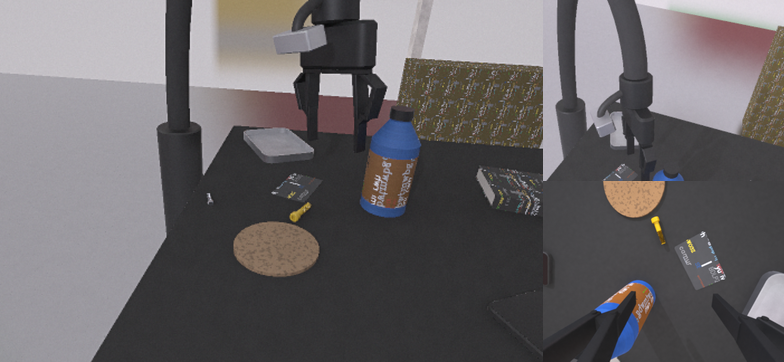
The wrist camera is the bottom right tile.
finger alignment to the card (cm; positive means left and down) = -4.7, -3.4
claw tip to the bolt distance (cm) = 11.3
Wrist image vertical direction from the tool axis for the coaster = up
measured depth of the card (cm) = 20.1
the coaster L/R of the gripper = left
